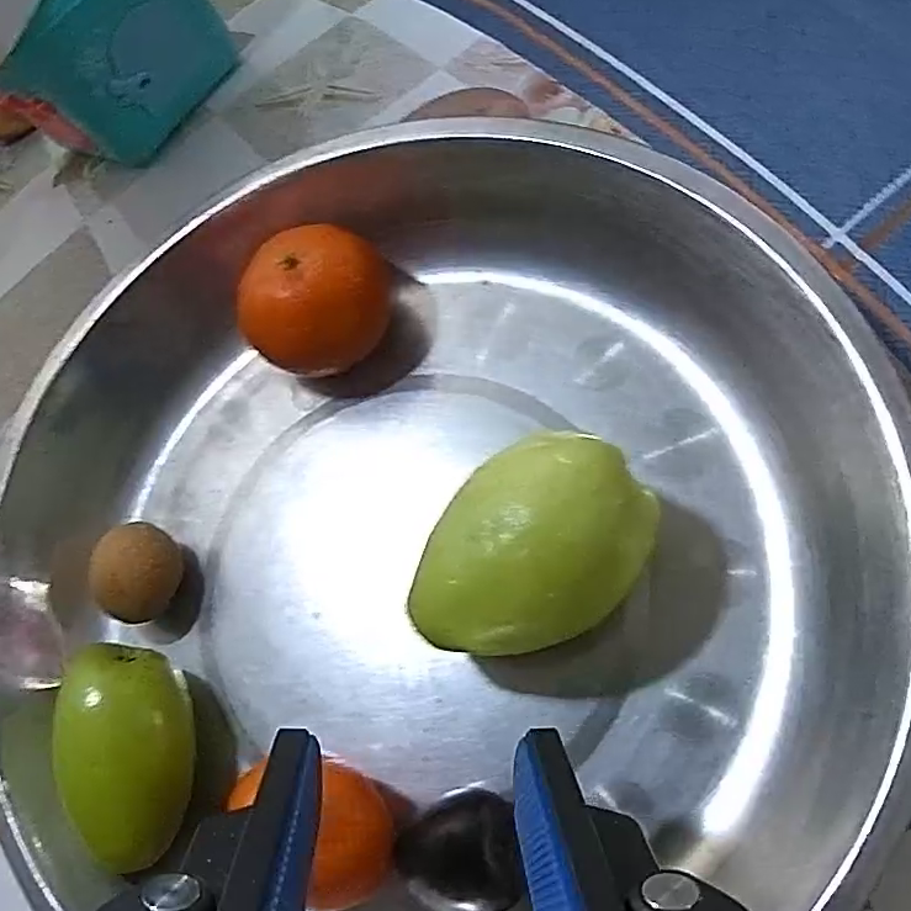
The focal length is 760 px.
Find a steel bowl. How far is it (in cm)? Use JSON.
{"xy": [759, 698], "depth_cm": 14.8}
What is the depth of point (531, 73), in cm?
20.5
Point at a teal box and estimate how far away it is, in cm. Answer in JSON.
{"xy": [122, 47], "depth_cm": 20.7}
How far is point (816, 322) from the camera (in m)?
0.133
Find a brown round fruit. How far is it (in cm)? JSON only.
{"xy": [137, 563], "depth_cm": 18.5}
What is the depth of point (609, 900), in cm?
7.6
